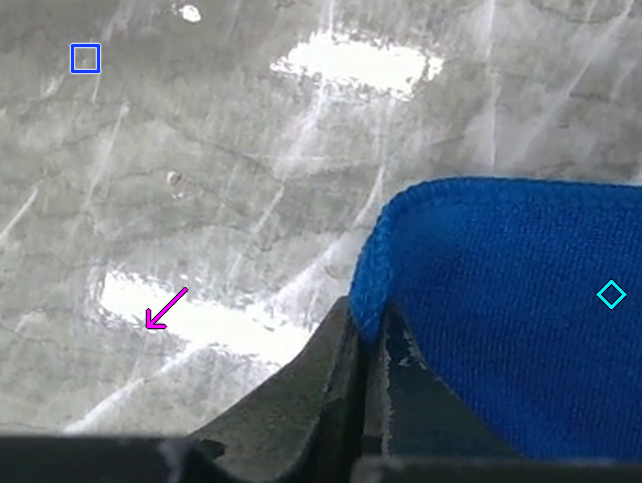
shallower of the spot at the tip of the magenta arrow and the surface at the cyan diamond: the surface at the cyan diamond
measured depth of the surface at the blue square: 161 millimeters
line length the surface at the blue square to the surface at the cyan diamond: 120 millimeters
